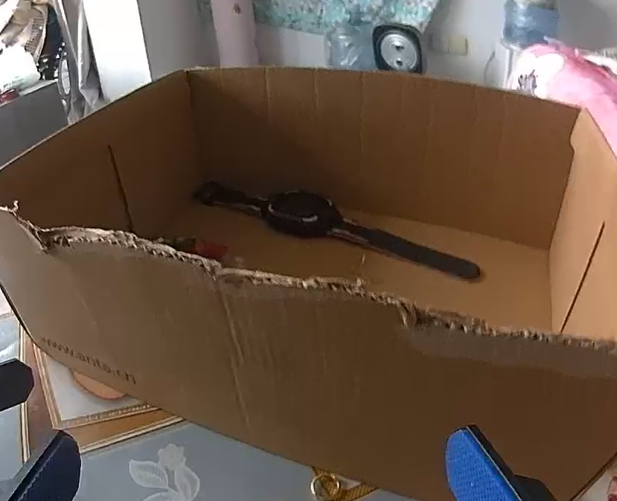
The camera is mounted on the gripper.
### If I'm looking through this camera, how far away is the torn brown cardboard box at pixel <328, 356>?
0.12 m

### What's the distance from my viewpoint to the surface at <542, 100>?
0.25 m

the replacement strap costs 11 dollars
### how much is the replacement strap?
11 dollars

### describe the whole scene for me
an open brown cardboard box with a ragged front edge sits on a table, and a black watch lies stretched out inside it. the table has a pale covering with a white flower pattern, and parts of the gripper show at the bottom of the view. behind the box there's a cluttered room with clear plastic bottles and something pink on the right.

### Distance between the surface at <539, 462> and the torn brown cardboard box at pixel <328, 356> please
0.08 m

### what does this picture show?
a black watch lying inside an open, torn cardboard box on a table.

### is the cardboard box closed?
no, it's open

